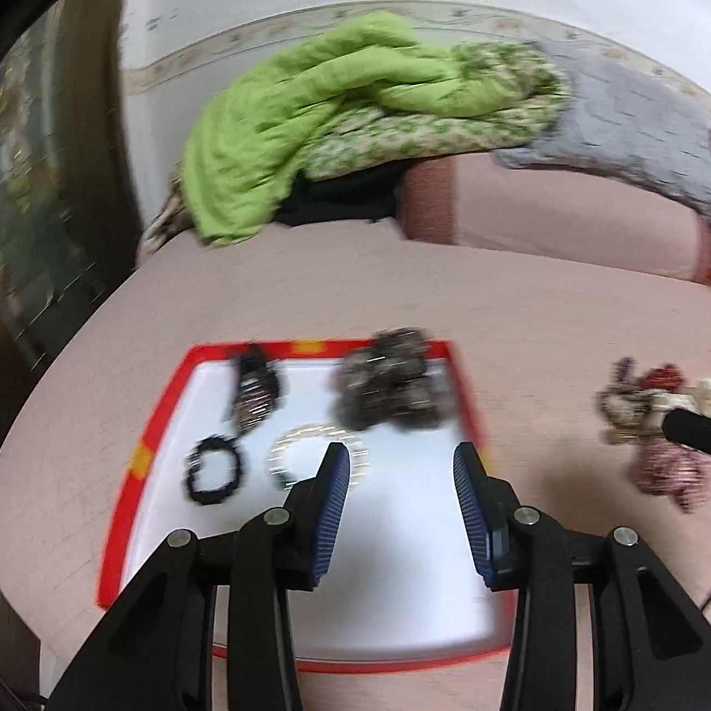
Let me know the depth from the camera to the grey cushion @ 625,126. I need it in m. 0.458
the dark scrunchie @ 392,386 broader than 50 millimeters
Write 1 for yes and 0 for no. 1
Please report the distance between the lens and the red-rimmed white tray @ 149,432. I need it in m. 0.212
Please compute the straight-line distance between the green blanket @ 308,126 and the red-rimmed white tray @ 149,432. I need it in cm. 58.8
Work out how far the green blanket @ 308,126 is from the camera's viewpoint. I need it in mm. 502
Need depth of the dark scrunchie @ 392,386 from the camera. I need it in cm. 23.3
